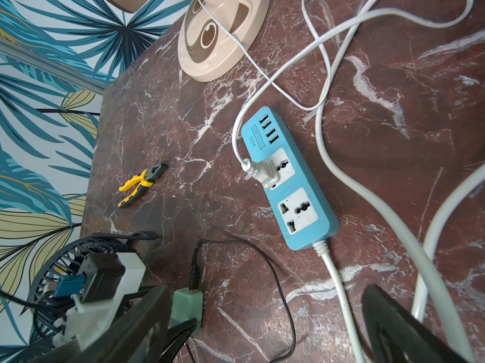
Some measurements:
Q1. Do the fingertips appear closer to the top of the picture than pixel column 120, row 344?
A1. yes

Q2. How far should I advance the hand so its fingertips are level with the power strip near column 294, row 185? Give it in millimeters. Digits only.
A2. 123

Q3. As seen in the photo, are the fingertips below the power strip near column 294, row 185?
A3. yes

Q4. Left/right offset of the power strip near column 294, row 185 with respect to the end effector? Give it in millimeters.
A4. 28 to the right

